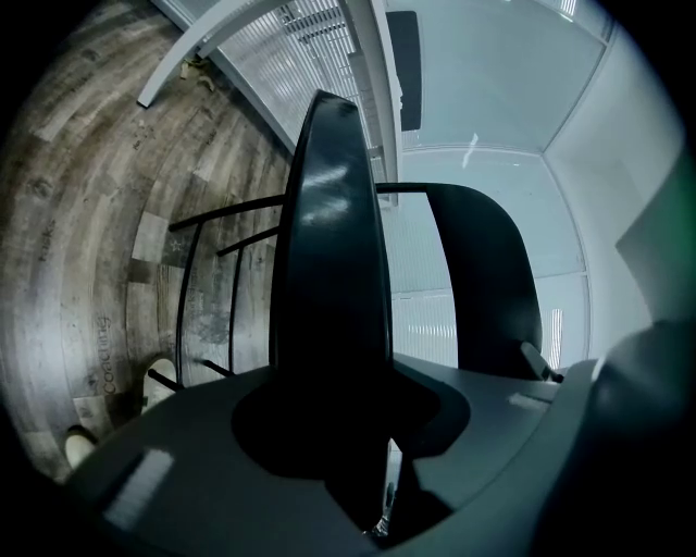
Query: Find the distance between the spot at pixel (204, 240) and the camera.
Result: 500 mm.
Query: From where this photo was taken, how far away is the spot at pixel (469, 181)?
Result: 951 mm.
Query: How far away does the spot at pixel (426, 224) sit from the point where this was shot?
Result: 1012 mm.
Query: How far is the spot at pixel (434, 299) away from the spot at pixel (281, 150)?
Result: 1463 mm.
